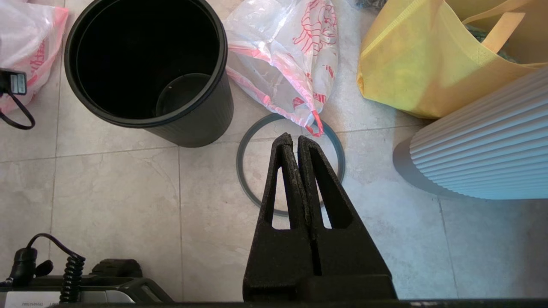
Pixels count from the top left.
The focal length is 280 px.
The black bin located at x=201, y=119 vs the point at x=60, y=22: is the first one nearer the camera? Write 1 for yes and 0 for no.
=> 1
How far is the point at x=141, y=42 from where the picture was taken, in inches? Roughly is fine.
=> roughly 22 in
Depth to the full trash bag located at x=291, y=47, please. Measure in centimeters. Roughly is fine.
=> roughly 58 cm
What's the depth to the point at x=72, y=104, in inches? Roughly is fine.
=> roughly 27 in
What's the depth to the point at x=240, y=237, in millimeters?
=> roughly 638 mm
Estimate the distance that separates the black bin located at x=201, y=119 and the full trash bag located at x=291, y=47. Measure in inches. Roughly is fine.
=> roughly 10 in
